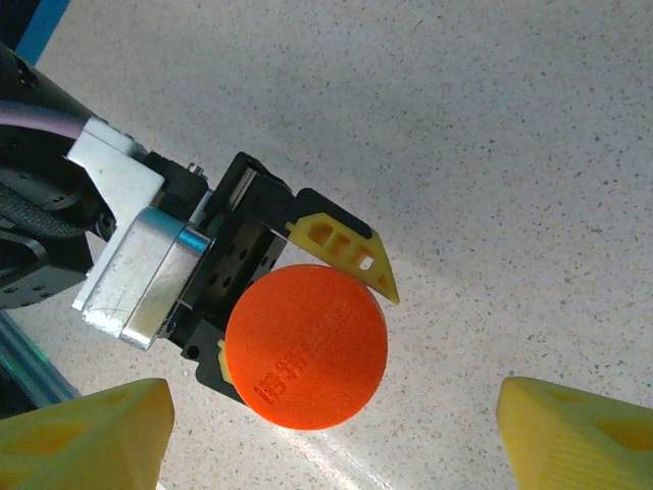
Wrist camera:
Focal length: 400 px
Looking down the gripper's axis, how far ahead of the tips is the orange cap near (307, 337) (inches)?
About 1.1 inches along the axis.
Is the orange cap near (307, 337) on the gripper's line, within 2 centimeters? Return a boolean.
True
